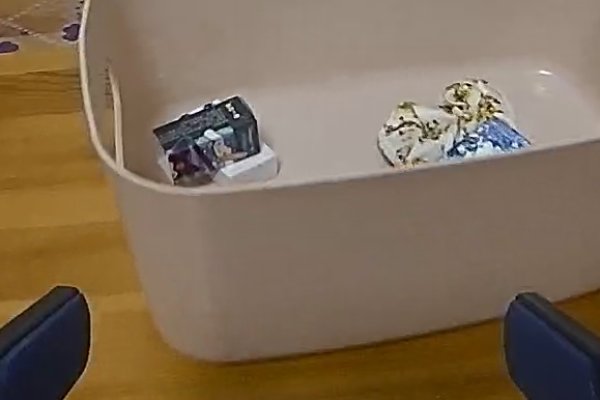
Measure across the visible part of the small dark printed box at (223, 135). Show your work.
True size ≈ 4.9 cm
Edges: (167, 162), (255, 121)
Apparent size = √((255 - 167)² + (162 - 121)²) = 97 px
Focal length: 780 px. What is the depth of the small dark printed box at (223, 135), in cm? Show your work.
Distance from the camera = focal length · true size / apparent size = 780 · 4.9 / 97 = 39.4 cm
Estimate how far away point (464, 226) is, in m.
0.273
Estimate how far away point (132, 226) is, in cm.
26.5
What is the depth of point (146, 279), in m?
0.289
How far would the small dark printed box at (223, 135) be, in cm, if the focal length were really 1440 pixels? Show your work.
Distance from the camera = focal length · true size / apparent size = 1440 · 4.9 / 97 = 72.7 cm
